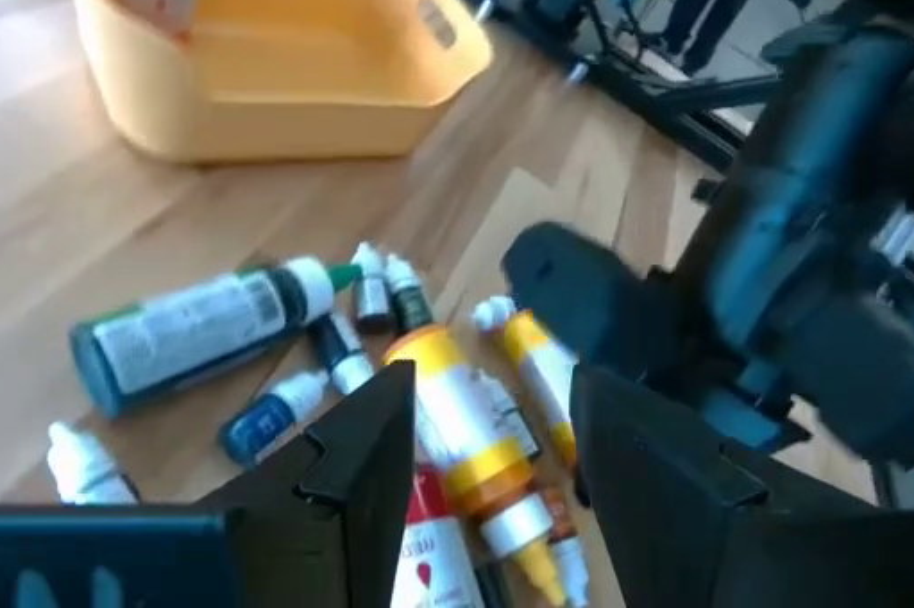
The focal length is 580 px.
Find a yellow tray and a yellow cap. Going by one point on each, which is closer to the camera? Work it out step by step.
Yellow tray: at (330, 56), depth ≈ 40.6 cm
Yellow cap: at (532, 557), depth ≈ 22.8 cm
Compare the depths: 22.8 < 40.6
Answer: yellow cap
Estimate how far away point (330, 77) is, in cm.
39.3
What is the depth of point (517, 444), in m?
0.249
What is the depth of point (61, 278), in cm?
23.6
